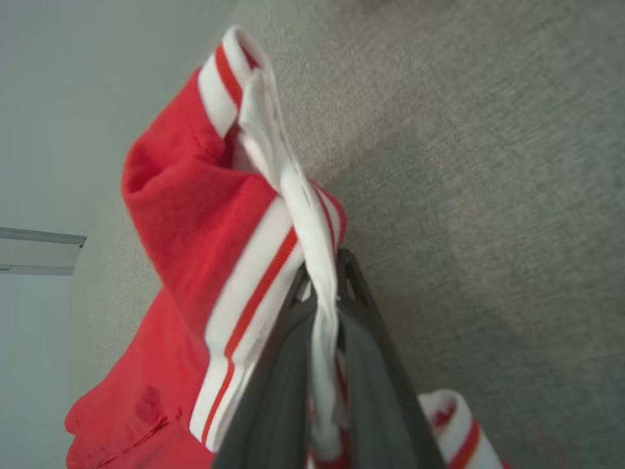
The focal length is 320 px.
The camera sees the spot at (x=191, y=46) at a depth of 23.2cm.
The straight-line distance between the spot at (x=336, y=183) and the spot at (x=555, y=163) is 7.4cm.
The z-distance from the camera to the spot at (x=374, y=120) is 12.3cm.
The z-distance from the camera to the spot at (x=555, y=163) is 8.6cm.
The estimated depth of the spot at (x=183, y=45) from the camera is 24.1cm.
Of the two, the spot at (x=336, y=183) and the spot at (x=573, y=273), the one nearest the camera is the spot at (x=573, y=273).
